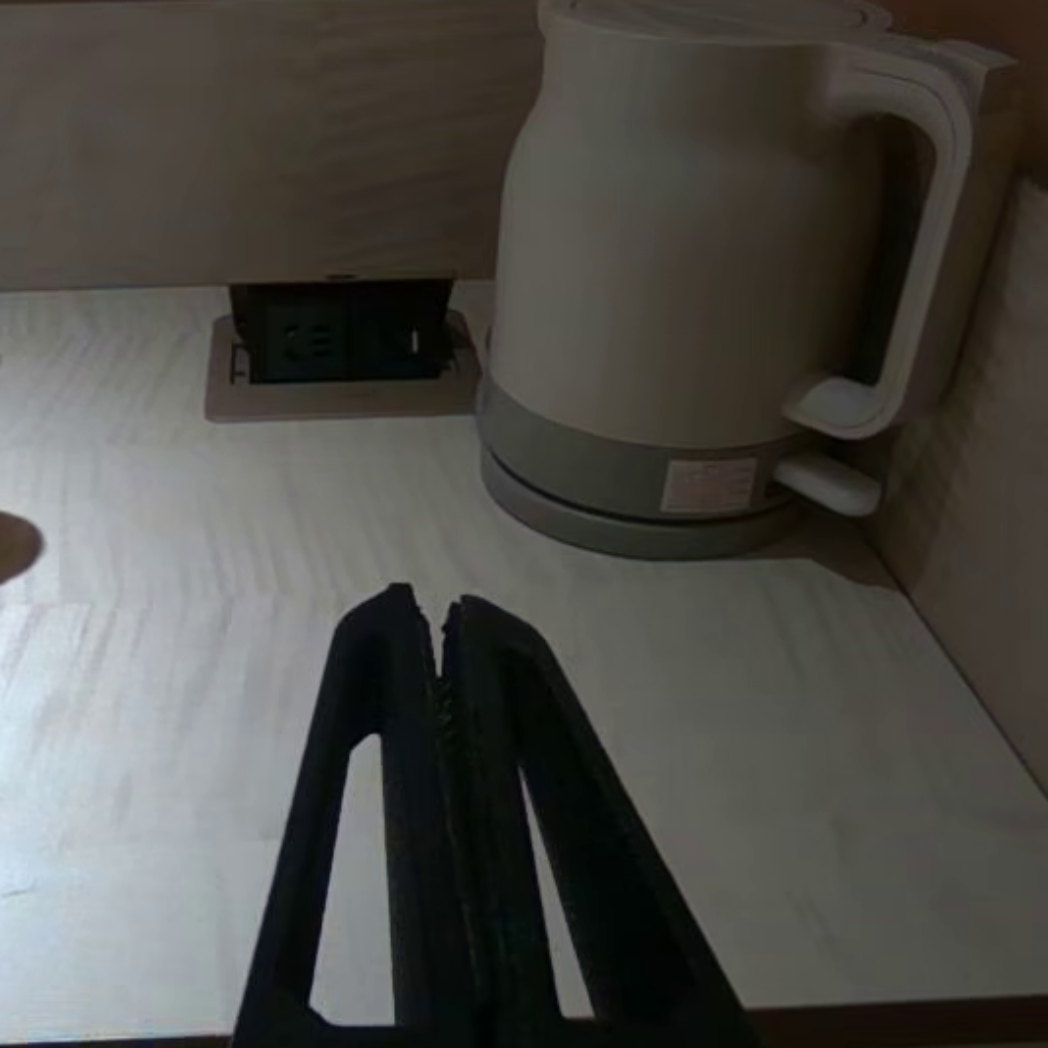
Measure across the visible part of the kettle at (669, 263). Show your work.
Real size ≈ 16.8 cm
Edge pixels: (501, 232), (966, 320)
Apparent size = √((966 − 501)² + (320 − 232)²) = 473 px
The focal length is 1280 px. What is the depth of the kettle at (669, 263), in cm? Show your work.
Distance = focal length × real size / apparent size = 1280 × 16.8 / 473 = 45.5 cm
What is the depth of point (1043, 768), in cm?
39.6
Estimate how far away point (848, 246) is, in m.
0.435
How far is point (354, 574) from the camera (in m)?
0.495
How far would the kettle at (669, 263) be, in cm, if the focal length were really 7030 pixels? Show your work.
Distance = focal length × real size / apparent size = 7030 × 16.8 / 473 = 249.7 cm
